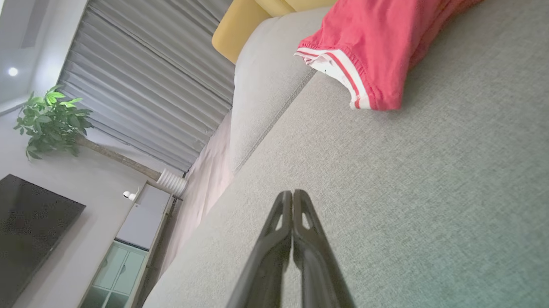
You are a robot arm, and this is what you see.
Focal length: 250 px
Query: which of the spot at pixel (162,41) and the spot at pixel (30,160) does the camera see from farther away
Result: the spot at pixel (162,41)
Query: From where the camera stands, is the spot at pixel (328,291) or the spot at pixel (216,81) closer?
Result: the spot at pixel (328,291)
Query: Could you estimate how far the spot at pixel (145,279) is from the camera in feet? A rough figure will do. Say it as you would aloud.
Result: eight feet
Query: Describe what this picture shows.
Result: A tilted view of a living room shows a gripper over a grey sofa with a piece of red fabric on it, with a leafy plant, grey curtains and a dark screen in the background.
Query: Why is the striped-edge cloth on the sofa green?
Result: It isn't green; the cloth with the striped edge is red.
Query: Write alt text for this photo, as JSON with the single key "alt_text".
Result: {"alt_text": "Dark gripper jaws above a grey sofa with a red garment, in a tilted view of a living room"}
Query: Check whether the distance from the camera to the television located at (13,244) exceeds 10 feet. Answer yes or no.
Result: no
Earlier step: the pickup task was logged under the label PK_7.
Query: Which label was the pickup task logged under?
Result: PK_7
